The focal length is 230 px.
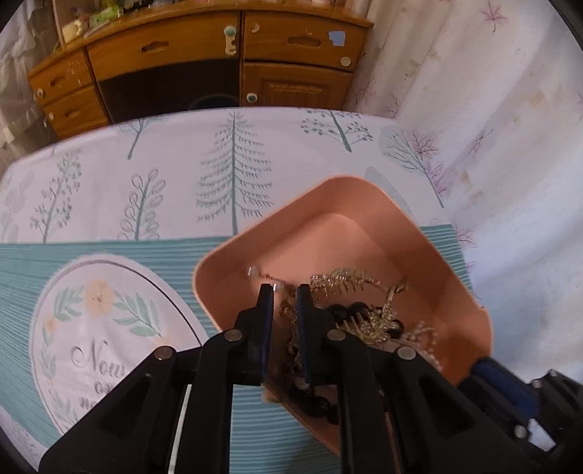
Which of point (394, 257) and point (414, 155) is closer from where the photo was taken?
point (394, 257)

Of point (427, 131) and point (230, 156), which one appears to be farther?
point (427, 131)

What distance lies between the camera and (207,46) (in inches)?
20.40

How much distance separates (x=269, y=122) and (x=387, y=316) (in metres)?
0.225

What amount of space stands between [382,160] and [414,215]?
0.075 meters

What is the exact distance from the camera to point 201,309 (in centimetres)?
14.4

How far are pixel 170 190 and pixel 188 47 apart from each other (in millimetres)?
701

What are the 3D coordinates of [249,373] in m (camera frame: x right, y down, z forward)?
(-0.014, 0.047, 0.069)

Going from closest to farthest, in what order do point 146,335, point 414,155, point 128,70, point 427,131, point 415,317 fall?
point 146,335
point 415,317
point 414,155
point 427,131
point 128,70

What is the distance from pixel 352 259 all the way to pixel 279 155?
11.9cm

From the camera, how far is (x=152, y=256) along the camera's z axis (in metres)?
0.153

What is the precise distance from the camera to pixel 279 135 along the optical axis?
0.745 feet

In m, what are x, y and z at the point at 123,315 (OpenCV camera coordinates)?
(-0.122, 0.059, 0.130)

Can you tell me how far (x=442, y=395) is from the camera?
4.8cm

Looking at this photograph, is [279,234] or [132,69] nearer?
[279,234]

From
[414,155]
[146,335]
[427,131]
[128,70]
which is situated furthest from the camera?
[128,70]

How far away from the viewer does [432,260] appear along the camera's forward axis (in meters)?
0.151

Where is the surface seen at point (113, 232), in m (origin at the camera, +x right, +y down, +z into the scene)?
(-0.152, -0.003, 0.154)

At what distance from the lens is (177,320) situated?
13.7cm

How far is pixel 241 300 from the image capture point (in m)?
0.151

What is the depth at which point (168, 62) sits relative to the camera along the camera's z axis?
0.537 meters

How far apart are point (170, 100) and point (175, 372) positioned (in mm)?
940

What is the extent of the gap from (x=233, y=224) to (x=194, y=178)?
60mm
